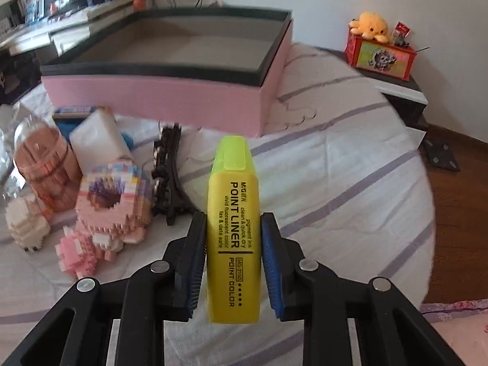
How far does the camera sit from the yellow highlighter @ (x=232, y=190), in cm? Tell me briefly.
Roughly 11.2 centimetres.
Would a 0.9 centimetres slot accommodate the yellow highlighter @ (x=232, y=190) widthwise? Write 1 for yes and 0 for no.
0
